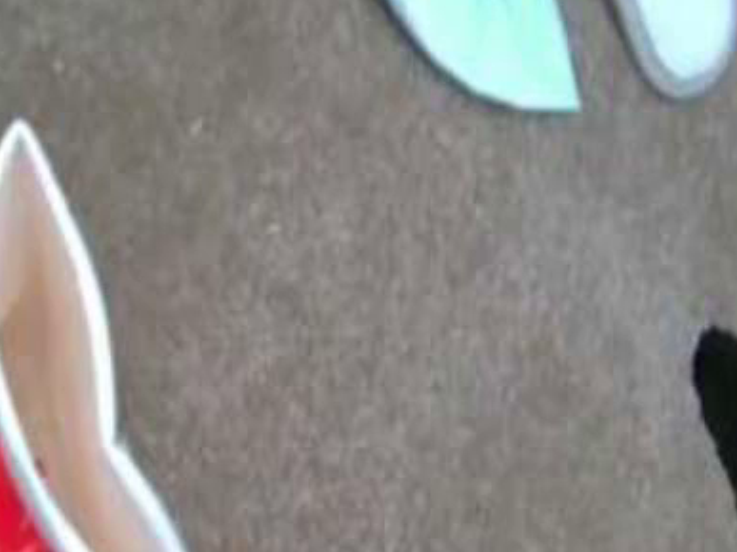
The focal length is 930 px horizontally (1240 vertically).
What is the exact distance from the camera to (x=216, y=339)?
0.332 m

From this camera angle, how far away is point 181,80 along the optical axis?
0.352m

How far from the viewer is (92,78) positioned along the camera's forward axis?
1.080 ft

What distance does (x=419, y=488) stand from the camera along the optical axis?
371mm

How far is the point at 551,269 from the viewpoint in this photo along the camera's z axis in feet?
1.491

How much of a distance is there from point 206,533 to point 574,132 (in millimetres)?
270

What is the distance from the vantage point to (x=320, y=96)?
1.285 ft

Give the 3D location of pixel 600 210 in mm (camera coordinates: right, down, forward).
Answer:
(115, -24, 490)

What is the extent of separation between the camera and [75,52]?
32.8 cm

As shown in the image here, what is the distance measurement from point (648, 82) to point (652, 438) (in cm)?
16.0

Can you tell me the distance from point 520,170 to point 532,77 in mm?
37

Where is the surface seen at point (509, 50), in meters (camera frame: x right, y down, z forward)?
(0.065, -0.080, 0.462)

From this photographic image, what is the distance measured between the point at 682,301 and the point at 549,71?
12.0 centimetres

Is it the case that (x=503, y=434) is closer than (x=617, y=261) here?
Yes

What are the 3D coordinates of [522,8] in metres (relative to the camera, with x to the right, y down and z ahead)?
(0.073, -0.097, 0.475)

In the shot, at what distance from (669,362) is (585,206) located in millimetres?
75

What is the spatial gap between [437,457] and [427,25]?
147 millimetres

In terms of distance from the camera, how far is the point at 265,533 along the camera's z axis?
12.69 inches

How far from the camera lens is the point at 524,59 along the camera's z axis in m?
0.468
